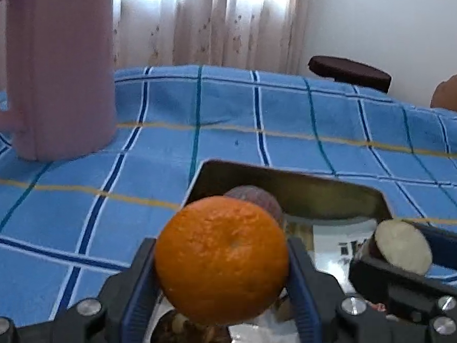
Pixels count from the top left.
Q: Horizontally speaking, is the pink kettle between the orange at [220, 252] and the left edge of the image?
A: yes
Q: If the pink kettle and the orange at [220, 252] were each laid flat in a case, which would need the longer case, the orange at [220, 252] or the pink kettle?
A: the pink kettle
Q: In the OpenGL convention, where the camera looks down the negative z axis, which object has the more negative z value, the pink kettle or the orange at [220, 252]?
A: the pink kettle
Q: If the length of the pink kettle is found by multiplying the length of the orange at [220, 252] by some factor, would a factor smaller than 1 be wrong?
A: yes
Q: If a scanner swept across the photo starting from its right edge, which would it reach first, the pink kettle or the orange at [220, 252]?
A: the orange
